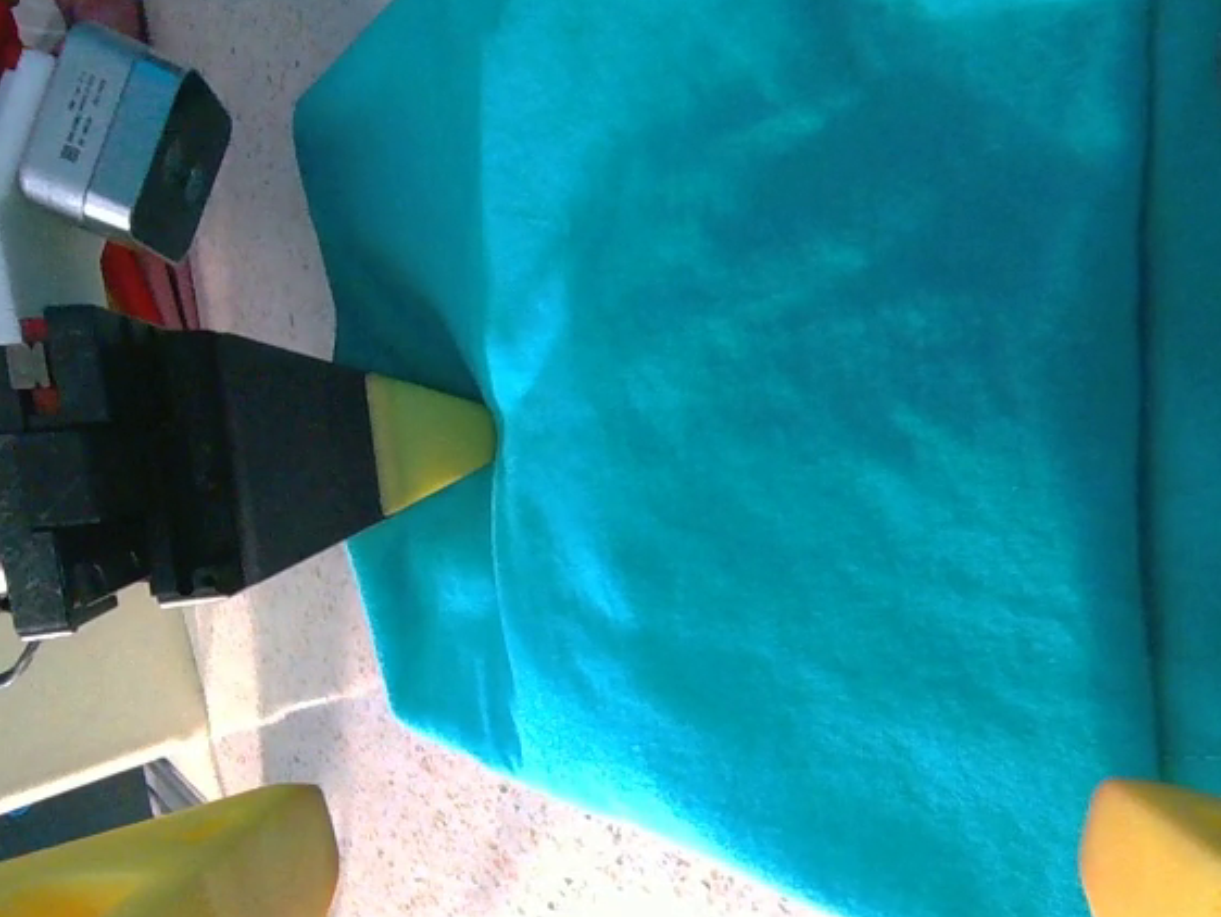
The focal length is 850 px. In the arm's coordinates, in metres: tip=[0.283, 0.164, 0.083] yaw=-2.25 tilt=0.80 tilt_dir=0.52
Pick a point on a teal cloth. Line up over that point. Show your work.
Teal cloth: at (857, 550)
Going straight down, the gripper lands at: (965, 675)
Error right in the picture ~ -0.020 m
Error up in the picture ~ 0.017 m
Picture right, in the arm's axes = (cos(yaw), sin(yaw)) = (cos(-2.25), sin(-2.25)) = (-0.628, -0.778)
Picture up, in the arm's axes = (-sin(yaw), cos(yaw)) = (0.778, -0.628)
Move = error right * picture right + error up * picture up = -0.020 * (-0.628, -0.778) + 0.017 * (0.778, -0.628) = (0.026, 0.005) m
New position = tip + move = (0.283, 0.164) + (0.026, 0.005) = (0.309, 0.169) m
Distance to move = sqrt(0.026**2 + 0.005**2) = 0.026 m
Lined up before the move (within 0.02 m)? 0.026 >= 0.02, so no
